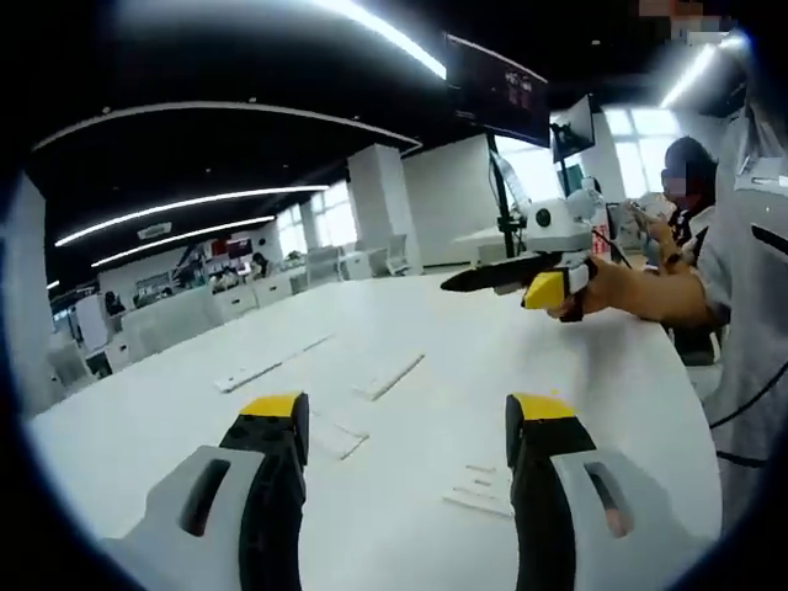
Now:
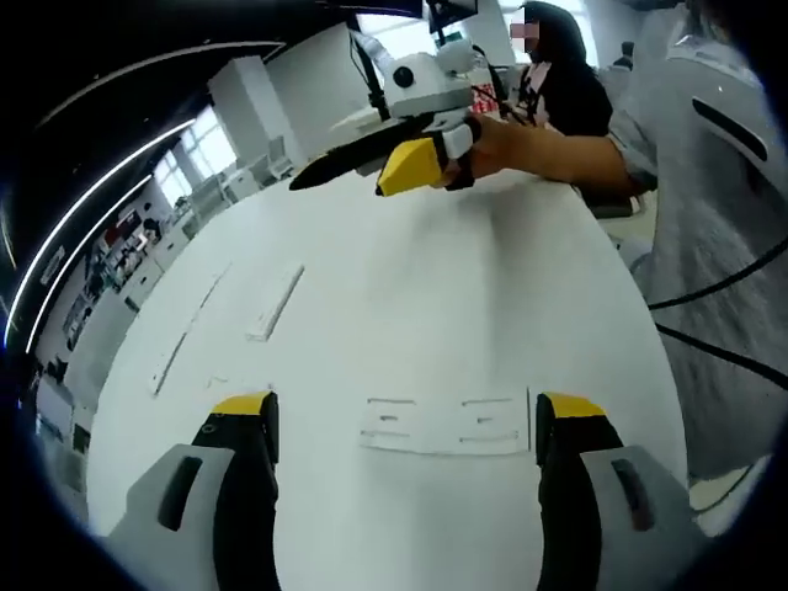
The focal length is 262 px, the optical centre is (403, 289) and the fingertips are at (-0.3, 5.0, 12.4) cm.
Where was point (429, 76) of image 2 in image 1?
[562, 220]
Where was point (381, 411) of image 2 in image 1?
[475, 477]
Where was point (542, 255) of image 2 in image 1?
[627, 385]
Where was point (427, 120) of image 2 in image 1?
[558, 257]
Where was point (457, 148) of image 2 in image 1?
[577, 283]
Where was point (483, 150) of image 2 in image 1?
[593, 290]
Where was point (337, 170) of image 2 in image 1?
[478, 284]
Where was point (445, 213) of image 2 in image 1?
[550, 341]
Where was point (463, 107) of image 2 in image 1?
[584, 250]
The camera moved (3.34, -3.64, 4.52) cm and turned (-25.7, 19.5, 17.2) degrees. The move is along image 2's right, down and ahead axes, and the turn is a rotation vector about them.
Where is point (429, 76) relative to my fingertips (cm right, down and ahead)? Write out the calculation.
In image 1: (562, 220)
Lens distortion: too large to triangulate
Depth ≈ 17.0 cm
Right of the camera ≈ 2.2 cm
Down from the camera ≈ -18.4 cm
From the fingertips = (right, down, depth) − fingertips = (2.2, -18.4, 17.0) − (-0.3, 5.0, 12.4) = (2.5, -23.4, 4.6) cm
Between the fingers? no
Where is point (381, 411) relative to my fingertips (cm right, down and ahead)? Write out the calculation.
In image 1: (475, 477)
Lens distortion: too large to triangulate
Depth ≈ 16.3 cm
Right of the camera ≈ -1.5 cm
Down from the camera ≈ 8.3 cm
From the fingertips = (right, down, depth) − fingertips = (-1.5, 8.3, 16.3) − (-0.3, 5.0, 12.4) = (-1.2, 3.3, 3.9) cm
Between the fingers? no
